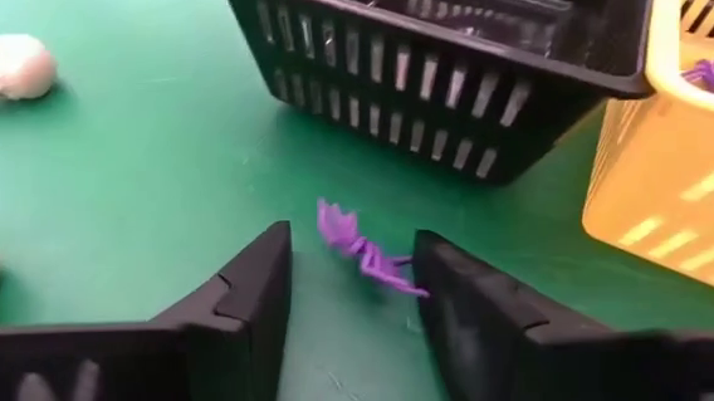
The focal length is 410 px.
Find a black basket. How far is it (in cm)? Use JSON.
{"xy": [443, 37], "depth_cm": 8.2}
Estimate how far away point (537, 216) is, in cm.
11.8
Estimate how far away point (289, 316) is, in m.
0.104
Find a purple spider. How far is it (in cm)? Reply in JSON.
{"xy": [357, 252], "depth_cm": 11.0}
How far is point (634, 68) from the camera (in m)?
0.080
